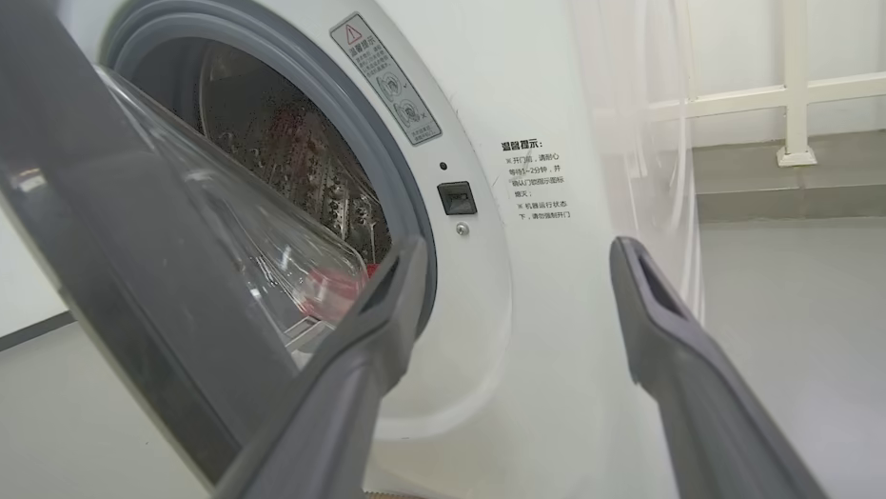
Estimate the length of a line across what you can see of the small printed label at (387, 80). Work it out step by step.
Actual size ≈ 8.0 cm
Edges: (342, 21), (431, 139)
Size in pixels = √((431 − 342)² + (139 − 21)²) = 148 px
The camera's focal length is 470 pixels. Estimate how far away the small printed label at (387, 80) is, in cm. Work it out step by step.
Distance = focal length × actual size / size in pixels = 470 × 8.0 / 148 = 25.4 cm
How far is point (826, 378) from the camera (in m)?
0.633
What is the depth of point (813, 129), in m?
1.083
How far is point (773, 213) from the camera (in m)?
0.990
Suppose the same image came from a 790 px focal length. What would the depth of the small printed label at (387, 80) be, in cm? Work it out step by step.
Distance = focal length × actual size / size in pixels = 790 × 8.0 / 148 = 42.7 cm
